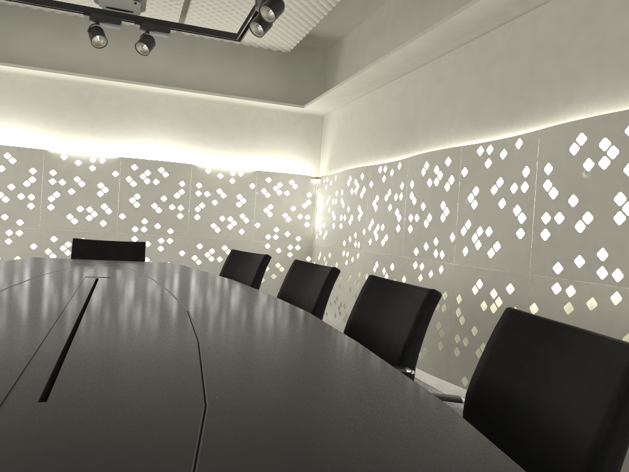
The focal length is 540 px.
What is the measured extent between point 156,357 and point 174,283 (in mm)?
1163

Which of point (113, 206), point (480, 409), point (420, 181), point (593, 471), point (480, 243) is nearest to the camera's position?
point (593, 471)

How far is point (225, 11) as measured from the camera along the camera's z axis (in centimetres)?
411

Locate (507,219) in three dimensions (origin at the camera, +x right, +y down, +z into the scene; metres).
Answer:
(0.92, -0.08, 2.61)

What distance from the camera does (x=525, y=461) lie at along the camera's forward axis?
0.98 m

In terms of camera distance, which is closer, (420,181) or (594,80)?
(594,80)

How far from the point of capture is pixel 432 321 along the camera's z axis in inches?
125

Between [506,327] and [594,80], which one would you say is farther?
[594,80]

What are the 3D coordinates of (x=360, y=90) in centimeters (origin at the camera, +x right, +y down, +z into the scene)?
(36, -115, 431)

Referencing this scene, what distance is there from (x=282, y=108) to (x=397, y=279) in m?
2.31

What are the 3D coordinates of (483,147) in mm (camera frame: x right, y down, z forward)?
(884, -463, 2844)

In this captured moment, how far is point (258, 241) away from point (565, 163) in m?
3.24

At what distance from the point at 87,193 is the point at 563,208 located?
12.3 feet

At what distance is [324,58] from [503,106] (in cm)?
294

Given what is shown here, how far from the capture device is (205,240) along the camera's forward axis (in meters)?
4.90

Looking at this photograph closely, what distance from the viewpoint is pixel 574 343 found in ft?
3.19

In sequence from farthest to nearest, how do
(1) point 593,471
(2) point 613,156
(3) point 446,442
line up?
(2) point 613,156 → (1) point 593,471 → (3) point 446,442

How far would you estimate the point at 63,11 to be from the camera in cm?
431

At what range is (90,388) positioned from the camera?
0.76 meters

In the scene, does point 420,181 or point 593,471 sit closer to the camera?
point 593,471

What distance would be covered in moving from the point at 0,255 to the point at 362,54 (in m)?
3.38

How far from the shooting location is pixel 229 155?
201 inches

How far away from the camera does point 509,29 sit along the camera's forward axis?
278cm
